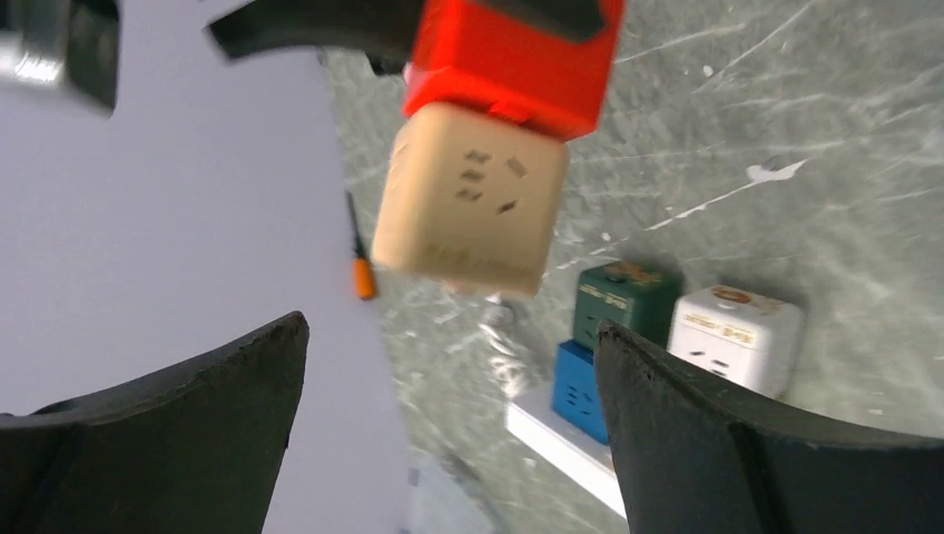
1. gripper close to the green cube socket: should it move right or left to back off?
Left
2. From the green cube socket at (627, 294) to the long white power strip at (539, 427): what is the 3D move in camera-relative left/right, up/down and forward/back? Measure in cm. Roughly is fine.
5 centimetres left; 11 centimetres down; 5 centimetres forward
3. The blue power strip at (574, 399) or the tan cube plug: which is farther from the fingertips of the gripper?
The blue power strip
